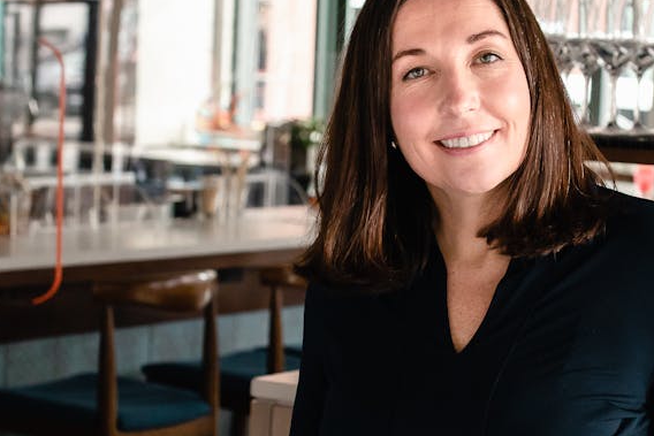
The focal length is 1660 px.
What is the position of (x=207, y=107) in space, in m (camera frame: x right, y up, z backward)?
(-0.60, 0.56, -8.43)

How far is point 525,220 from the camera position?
63.1 inches

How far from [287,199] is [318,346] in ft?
17.2

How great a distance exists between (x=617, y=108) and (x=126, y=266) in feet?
6.92

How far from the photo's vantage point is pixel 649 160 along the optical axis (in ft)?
9.38

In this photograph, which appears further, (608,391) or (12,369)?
(12,369)

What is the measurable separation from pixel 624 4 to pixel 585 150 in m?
1.21

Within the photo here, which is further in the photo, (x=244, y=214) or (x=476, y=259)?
(x=244, y=214)

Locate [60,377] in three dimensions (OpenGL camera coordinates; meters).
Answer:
(-0.76, -0.46, -4.76)

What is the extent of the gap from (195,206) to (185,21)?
100 inches

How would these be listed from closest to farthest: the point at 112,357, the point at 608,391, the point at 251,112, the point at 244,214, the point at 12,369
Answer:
the point at 608,391 → the point at 112,357 → the point at 12,369 → the point at 244,214 → the point at 251,112

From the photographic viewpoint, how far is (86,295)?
4782 millimetres

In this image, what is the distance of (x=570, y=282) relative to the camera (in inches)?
61.4

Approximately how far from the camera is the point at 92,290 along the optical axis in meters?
3.86

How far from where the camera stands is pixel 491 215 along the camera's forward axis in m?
1.64

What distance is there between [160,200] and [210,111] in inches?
99.6

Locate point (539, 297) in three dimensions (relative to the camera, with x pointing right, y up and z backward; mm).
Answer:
(202, -75, -1568)

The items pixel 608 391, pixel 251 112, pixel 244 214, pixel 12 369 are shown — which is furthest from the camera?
pixel 251 112

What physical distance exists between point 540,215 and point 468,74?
155 millimetres

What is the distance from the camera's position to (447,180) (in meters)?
1.57

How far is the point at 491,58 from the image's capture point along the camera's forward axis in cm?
159

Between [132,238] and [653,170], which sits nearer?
[132,238]

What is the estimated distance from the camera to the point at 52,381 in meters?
4.46
